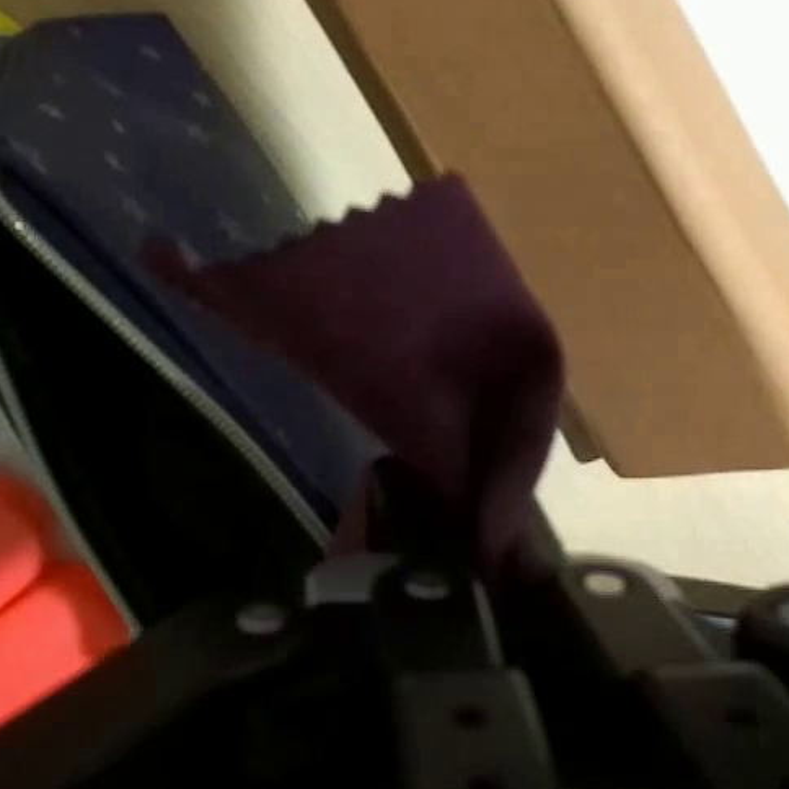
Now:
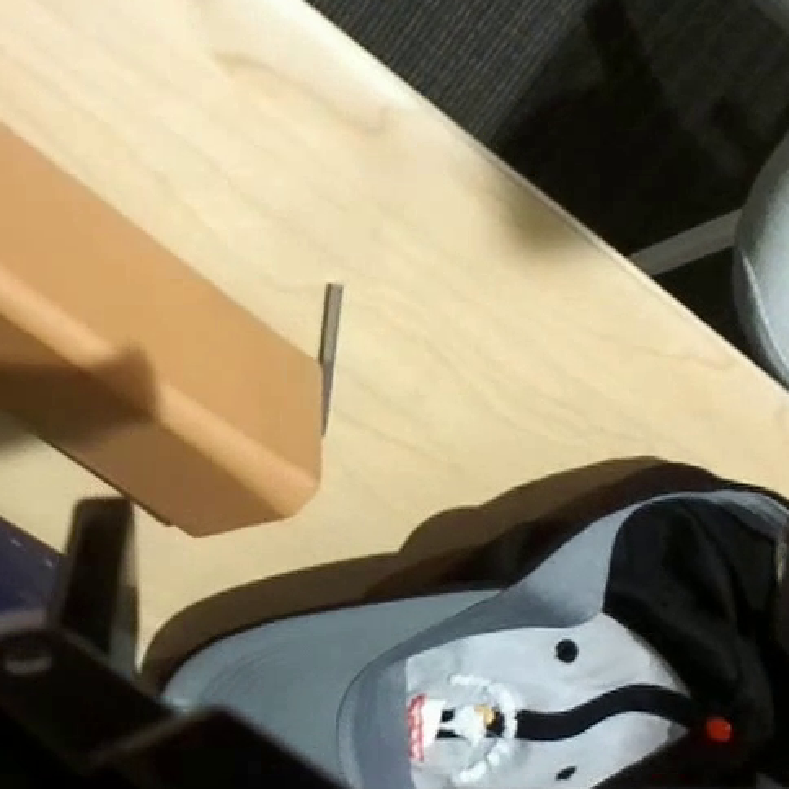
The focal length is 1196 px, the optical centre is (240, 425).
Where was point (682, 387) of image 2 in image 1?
out of view
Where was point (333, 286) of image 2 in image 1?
out of view
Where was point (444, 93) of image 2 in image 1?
out of view
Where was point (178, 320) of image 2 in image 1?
[744, 183]
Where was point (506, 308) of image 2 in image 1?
out of view
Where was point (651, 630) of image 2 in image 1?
out of view
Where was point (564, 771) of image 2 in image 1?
out of view
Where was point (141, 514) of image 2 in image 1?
[552, 435]
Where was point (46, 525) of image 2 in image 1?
hidden
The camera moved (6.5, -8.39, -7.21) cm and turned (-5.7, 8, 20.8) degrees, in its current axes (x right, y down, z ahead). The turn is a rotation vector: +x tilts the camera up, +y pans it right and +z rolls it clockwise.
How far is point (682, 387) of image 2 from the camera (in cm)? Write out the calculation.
In image 1: out of view, so can't triangulate
Depth ≈ 43.2 cm
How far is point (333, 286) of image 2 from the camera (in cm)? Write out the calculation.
In image 1: out of view, so can't triangulate
Depth ≈ 39.4 cm
